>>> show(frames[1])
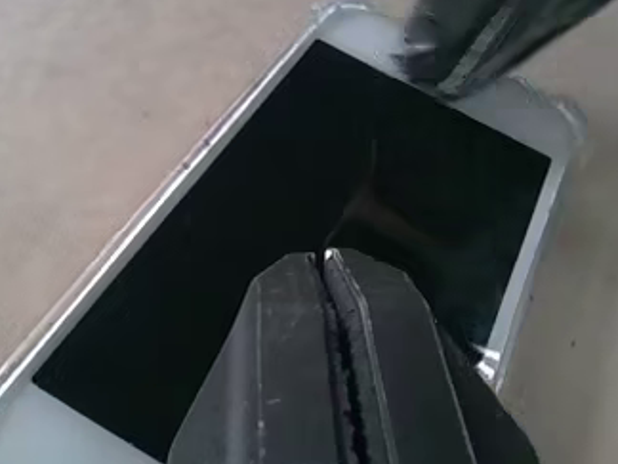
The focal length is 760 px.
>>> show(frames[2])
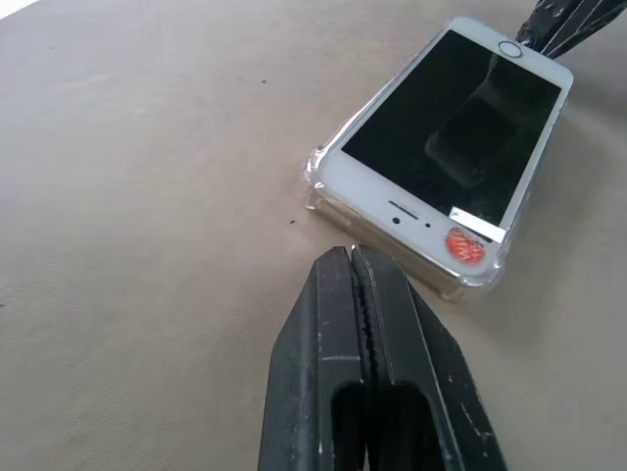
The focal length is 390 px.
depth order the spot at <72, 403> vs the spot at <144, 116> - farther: the spot at <144, 116>
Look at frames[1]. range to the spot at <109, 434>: 0.095 m
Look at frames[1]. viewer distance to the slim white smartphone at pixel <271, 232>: 0.119 m
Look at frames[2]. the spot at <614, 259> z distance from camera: 0.125 m
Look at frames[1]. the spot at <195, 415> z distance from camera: 0.072 m
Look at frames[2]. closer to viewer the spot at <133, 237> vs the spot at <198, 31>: the spot at <133, 237>
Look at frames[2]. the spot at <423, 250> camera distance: 0.104 m
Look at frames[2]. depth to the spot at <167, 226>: 0.101 m
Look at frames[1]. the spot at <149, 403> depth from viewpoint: 0.098 m
